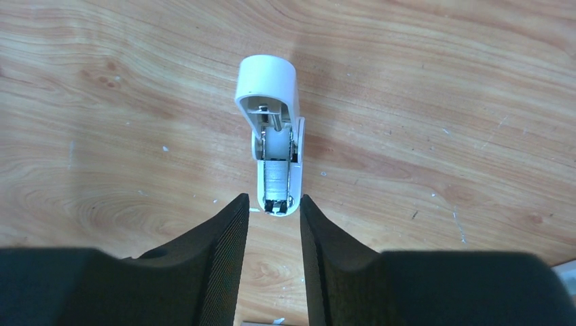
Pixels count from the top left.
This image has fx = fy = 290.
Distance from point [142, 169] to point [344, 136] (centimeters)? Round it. 14 centimeters
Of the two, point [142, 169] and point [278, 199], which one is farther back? Point [142, 169]
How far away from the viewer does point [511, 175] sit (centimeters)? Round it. 17 centimeters
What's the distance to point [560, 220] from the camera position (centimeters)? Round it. 18 centimeters
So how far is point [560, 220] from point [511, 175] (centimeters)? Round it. 4 centimeters
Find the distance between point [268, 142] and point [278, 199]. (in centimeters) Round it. 3 centimeters
